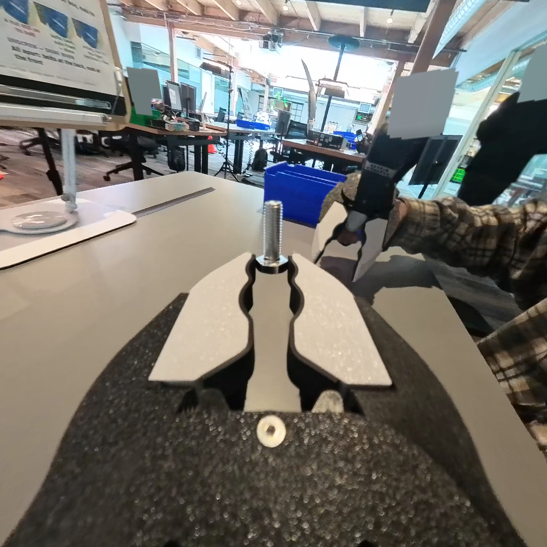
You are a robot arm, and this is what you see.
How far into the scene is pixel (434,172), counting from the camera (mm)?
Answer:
1559 mm
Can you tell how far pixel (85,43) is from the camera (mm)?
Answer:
317 mm
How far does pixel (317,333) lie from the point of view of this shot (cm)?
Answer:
7.8 cm
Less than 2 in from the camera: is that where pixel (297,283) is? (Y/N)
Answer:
N
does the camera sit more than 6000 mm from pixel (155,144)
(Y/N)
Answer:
N
